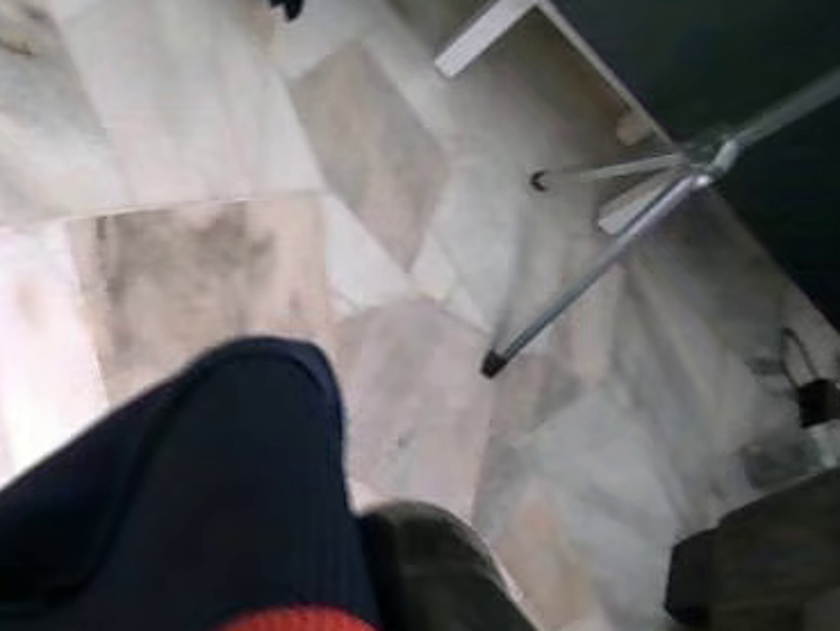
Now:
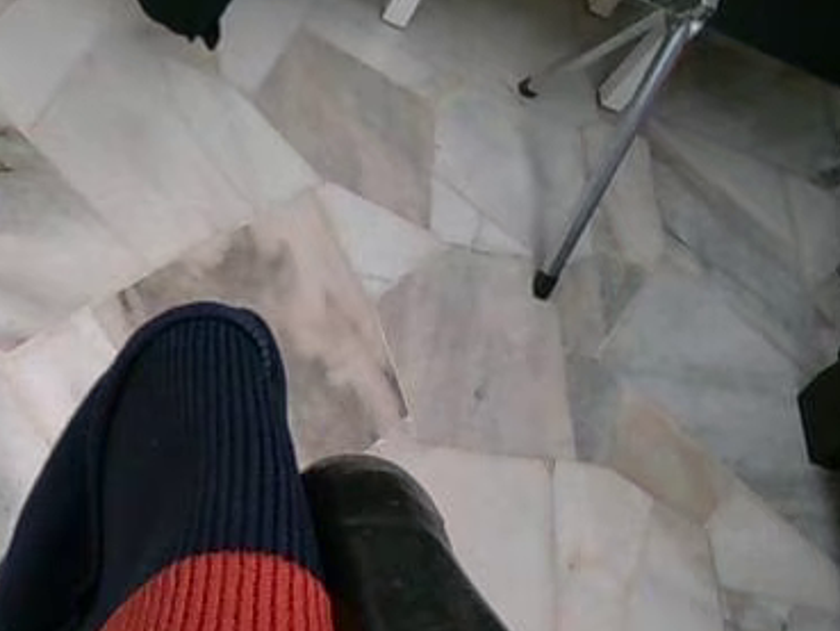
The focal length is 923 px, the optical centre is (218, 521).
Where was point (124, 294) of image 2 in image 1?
[102, 221]
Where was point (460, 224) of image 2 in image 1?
[438, 280]
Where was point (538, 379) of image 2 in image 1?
[458, 448]
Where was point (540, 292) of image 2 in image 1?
[487, 370]
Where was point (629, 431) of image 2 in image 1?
[521, 526]
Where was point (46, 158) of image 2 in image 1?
[72, 59]
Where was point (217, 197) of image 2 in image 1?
[224, 164]
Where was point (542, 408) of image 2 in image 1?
[453, 477]
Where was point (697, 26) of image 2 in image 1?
[704, 181]
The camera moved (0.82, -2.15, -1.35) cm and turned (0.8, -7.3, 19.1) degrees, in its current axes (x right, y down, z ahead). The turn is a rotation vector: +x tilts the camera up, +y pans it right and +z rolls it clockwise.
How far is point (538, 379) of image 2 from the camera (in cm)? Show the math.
Match in image 1: (458, 448)
Lens distortion: small
Corrected for the turn = (458, 448) rotated by (-0.8, 7.3, -19.1) degrees = (549, 361)
Disparity in y = 361 − 379 = -18 px
Pixels from centre = 361 − 521 = -160 px
Depth = (focal length × move down − pixels from centre × move ahead) ÷ disparity = (923 × (-2.15) − (-160) × (-1.35)) ÷ (-18) = (-1984.45 − 216) ÷ (-18) = -2200.45 ÷ (-18) = 122.2 cm
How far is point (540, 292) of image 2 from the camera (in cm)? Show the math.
Match in image 1: (487, 370)
Lens distortion: small
Corrected for the turn = (487, 370) rotated by (-0.8, 7.3, -19.1) degrees = (551, 274)
Disparity in y = 274 − 292 = -18 px
Pixels from centre = 274 − 521 = -247 px
Depth = (focal length × move down − pixels from centre × move ahead) ÷ disparity = (923 × (-2.15) − (-247) × (-1.35)) ÷ (-18) = (-1984.45 − 333.45) ÷ (-18) = -2317.9 ÷ (-18) = 128.8 cm
